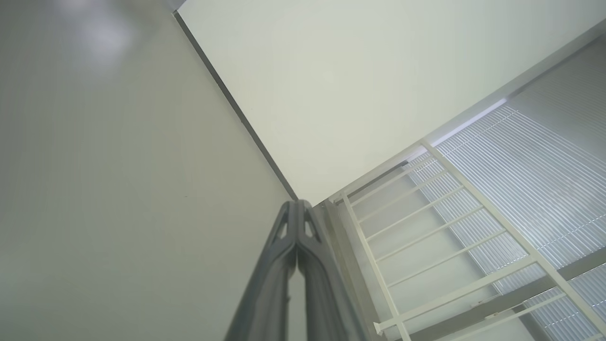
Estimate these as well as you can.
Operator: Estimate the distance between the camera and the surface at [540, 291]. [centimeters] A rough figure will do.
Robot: about 93 cm
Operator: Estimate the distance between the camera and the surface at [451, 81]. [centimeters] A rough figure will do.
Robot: about 101 cm
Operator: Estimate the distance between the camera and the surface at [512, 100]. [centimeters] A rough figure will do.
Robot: about 140 cm
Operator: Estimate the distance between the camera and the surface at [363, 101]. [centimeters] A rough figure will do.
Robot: about 109 cm
